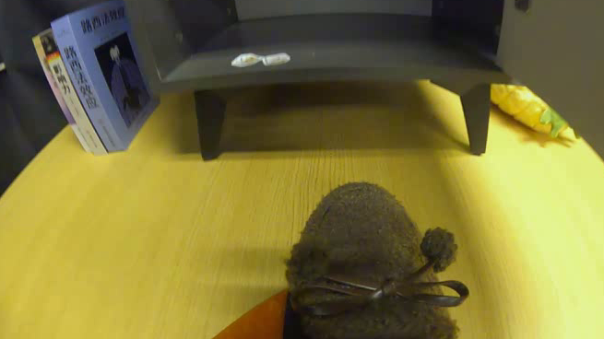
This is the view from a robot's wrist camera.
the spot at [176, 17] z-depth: 0.269m
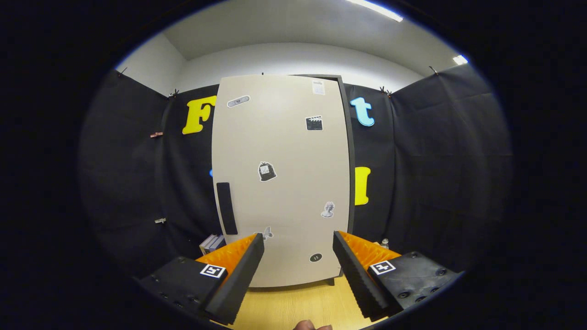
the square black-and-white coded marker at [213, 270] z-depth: 0.062m
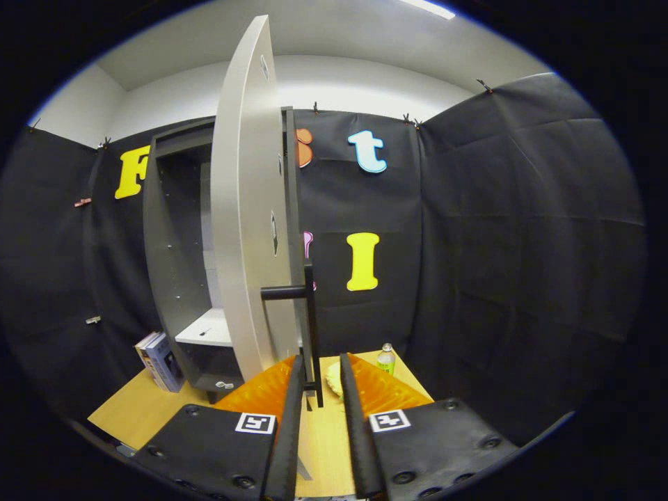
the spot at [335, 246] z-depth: 1.159m
